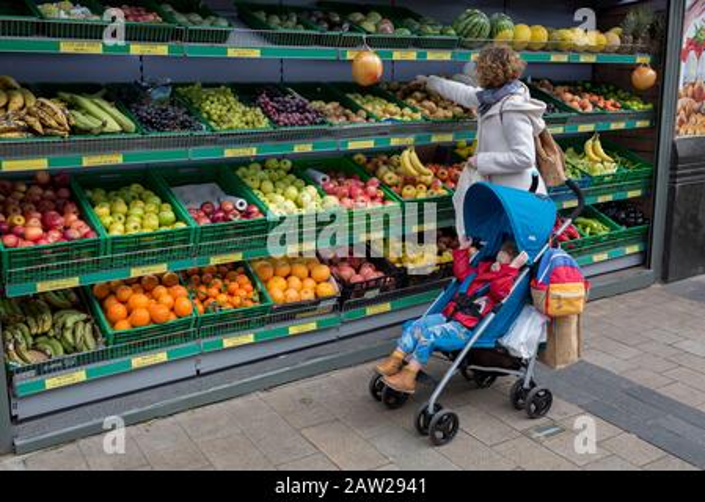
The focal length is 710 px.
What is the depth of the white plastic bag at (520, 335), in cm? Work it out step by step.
Opposite edges: (542, 313), (511, 355)
Actual size ≈ 29.1 cm
Apparent size = √((542 − 511)² + (355 − 313)²) = 52 px
Distance from the camera = focal length × actual size / apparent size = 710 × 29.1 / 52 = 397.3 cm
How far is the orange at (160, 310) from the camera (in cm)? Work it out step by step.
Opposite edges: (149, 312), (171, 312)
Actual size ≈ 13.2 cm
Apparent size = 171 − 149 = 22 px
Distance from the camera = focal length × actual size / apparent size = 710 × 13.2 / 22 = 426.0 cm
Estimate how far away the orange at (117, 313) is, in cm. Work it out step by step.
Opposite edges: (106, 317), (126, 307)
Actual size ≈ 12.9 cm
Apparent size = √((126 − 106)² + (317 − 307)²) = 22 px
Distance from the camera = focal length × actual size / apparent size = 710 × 12.9 / 22 = 416.3 cm
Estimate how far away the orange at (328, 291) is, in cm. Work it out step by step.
Opposite edges: (315, 289), (337, 289)
Actual size ≈ 14.7 cm
Apparent size = 337 − 315 = 22 px
Distance from the camera = focal length × actual size / apparent size = 710 × 14.7 / 22 = 474.4 cm
